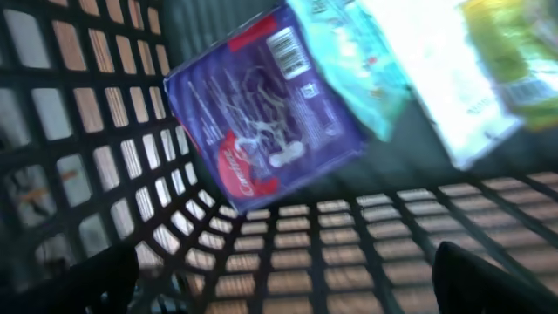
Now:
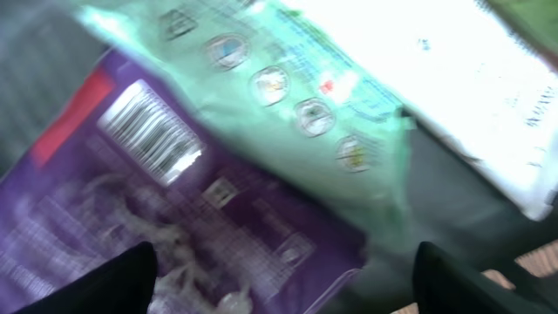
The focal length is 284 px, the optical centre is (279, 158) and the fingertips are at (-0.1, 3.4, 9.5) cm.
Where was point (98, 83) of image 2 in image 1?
[270, 21]
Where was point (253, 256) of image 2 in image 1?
[313, 127]
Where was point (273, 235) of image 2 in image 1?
[326, 119]
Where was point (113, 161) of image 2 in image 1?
[267, 60]
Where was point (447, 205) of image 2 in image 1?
[411, 147]
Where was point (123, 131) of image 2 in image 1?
[276, 47]
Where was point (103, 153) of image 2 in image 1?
[263, 55]
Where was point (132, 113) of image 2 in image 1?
[283, 41]
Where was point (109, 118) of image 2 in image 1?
[272, 39]
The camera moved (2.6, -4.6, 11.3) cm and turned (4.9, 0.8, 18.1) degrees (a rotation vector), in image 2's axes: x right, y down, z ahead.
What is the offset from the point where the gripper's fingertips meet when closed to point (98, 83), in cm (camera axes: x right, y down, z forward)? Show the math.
Same point in image 1: (270, 21)
Lens distortion: small
Corrected for the turn = (270, 21) rotated by (-4.9, -0.8, -18.1) degrees = (229, 59)
Disparity in x = 229 - 98 = 131 px
Pixels from centre = 229 - 279 = -50 px
Depth = (focal length · move right - pixels from centre · move ahead) / disparity = (284 · 2.6 - (-50) · 11.3) / 131 = (738.4 - (-565)) / 131 = 1303.4 / 131 = 9.9 cm
Right of the camera = (x - centre x) · depth / focal length = (98 - 279) · 9.9 / 284 = -6.3 cm
Down from the camera = (y - centre y) · depth / focal length = (83 - 158) · 9.9 / 284 = -2.6 cm
From the fingertips = (right, down, depth) - fingertips = (-6.3, -2.6, 9.9) - (-0.1, 3.4, 9.5) = (-6.2, -6.0, 0.4) cm
Between the fingers? no
